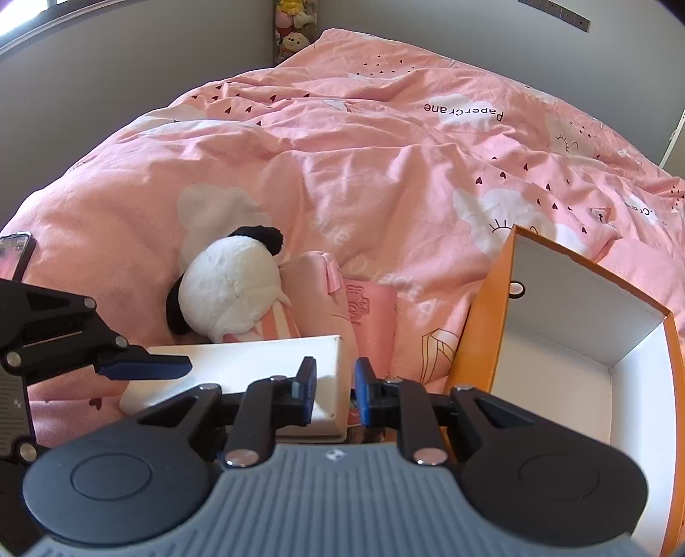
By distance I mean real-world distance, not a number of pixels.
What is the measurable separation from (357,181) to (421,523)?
357mm

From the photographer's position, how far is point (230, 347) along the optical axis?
0.565 feet

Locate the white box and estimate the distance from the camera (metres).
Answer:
(240,369), 0.157 metres

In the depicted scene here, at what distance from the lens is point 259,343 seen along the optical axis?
0.172 m

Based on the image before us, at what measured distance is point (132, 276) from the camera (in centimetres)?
21.3

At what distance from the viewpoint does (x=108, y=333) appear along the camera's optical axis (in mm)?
131

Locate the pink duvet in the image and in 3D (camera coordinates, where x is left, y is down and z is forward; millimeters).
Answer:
[385,172], at (-62, -148, 386)

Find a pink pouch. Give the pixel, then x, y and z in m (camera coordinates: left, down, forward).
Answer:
(368, 317), at (-0.029, 0.026, 0.292)

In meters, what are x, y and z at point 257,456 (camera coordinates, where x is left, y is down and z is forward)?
(0.015, 0.032, 0.054)

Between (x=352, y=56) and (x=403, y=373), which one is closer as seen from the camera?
(x=403, y=373)

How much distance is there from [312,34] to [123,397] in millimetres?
2229

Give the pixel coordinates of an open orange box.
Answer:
(475, 321)

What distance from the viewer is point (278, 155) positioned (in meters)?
0.368

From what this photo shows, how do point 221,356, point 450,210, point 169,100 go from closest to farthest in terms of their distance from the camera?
1. point 221,356
2. point 450,210
3. point 169,100

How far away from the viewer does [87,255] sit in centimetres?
18.9

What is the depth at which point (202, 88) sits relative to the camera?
492 mm

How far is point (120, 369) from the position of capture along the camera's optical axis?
0.128 meters

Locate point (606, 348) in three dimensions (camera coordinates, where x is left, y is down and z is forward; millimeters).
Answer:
(-312, 69, 268)

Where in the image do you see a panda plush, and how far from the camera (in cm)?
(231, 296), 20.8 cm

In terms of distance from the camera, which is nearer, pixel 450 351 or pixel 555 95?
pixel 450 351

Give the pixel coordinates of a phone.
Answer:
(17, 253)

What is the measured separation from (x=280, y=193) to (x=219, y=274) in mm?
151

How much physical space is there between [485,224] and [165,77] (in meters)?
1.566
